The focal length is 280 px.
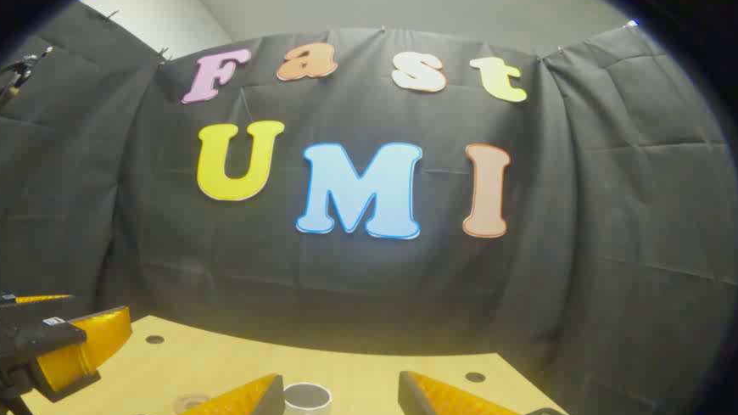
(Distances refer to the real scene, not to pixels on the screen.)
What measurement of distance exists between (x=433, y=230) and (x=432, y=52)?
0.795 m

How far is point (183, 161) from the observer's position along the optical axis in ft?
2.674

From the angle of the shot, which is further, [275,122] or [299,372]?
[275,122]

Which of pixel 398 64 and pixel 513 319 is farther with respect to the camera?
pixel 398 64

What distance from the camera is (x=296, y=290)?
0.745 m

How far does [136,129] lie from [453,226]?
130.6 cm

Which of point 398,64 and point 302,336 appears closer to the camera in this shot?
point 302,336

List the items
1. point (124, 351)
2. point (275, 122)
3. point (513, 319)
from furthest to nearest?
point (275, 122) > point (513, 319) > point (124, 351)

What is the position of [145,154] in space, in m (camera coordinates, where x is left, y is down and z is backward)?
(0.895, -0.298, -0.822)

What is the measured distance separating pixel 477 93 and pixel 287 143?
2.261 feet

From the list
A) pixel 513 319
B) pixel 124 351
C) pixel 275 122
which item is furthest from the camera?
pixel 275 122

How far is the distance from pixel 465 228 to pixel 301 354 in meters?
0.597

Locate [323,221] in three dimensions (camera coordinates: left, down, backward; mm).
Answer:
(131, 46, -779)

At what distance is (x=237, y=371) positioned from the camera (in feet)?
1.448

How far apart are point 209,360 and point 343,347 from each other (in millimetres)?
401

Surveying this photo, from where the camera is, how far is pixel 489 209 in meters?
0.761

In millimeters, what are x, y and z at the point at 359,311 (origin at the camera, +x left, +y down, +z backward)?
(24, 338, -728)

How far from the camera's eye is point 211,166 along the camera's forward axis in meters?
0.814

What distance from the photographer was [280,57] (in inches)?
35.52

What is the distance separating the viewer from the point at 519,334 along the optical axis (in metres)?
0.690

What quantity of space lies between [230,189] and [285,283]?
387 millimetres

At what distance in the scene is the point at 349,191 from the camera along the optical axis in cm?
78.9

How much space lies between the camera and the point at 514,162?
79.4 cm
